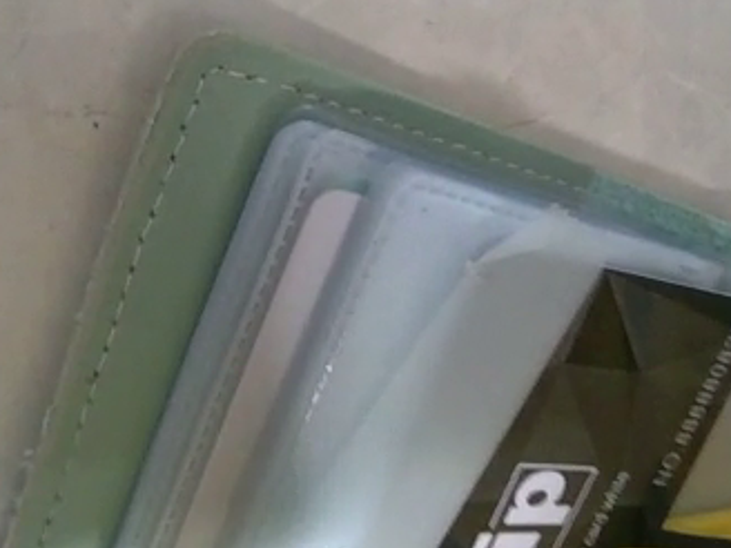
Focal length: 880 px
Not the pixel distance, the real one: how far is the surface at <522, 411> from the surface at <386, 361> in centimeters? A rough figure will do. Answer in JSON.
Answer: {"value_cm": 2}
please estimate depth for the surface at <12, 110>
(Unit: centimeters) A rough figure will do. Answer in JSON.
Answer: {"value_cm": 8}
How far is the surface at <259, 47> from the surface at <192, 355> in centimeters? A rough figure will do. Answer in JSON.
Answer: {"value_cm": 3}
Taking depth into account, what's the distance between the surface at <54, 148> and the surface at <52, 341> in centimeters? A rough figure will do. Answer in JSON.
Answer: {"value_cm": 2}
distance from camera to the surface at <386, 361> in centimeters? A rough figure will do. Answer in JSON.
Answer: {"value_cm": 10}
Given the surface at <522, 411> and the surface at <259, 47>, return the one farther from the camera. Answer in JSON.
Answer: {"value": "surface at <522, 411>"}
How far away from the viewer does the surface at <52, 341> sit in centimeters? A rough figure will do. Answer in JSON.
Answer: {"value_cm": 9}
What's the distance from my viewpoint to the surface at <192, 355> in centimeters? A rough figure will do. Answer in JSON.
Answer: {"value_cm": 9}
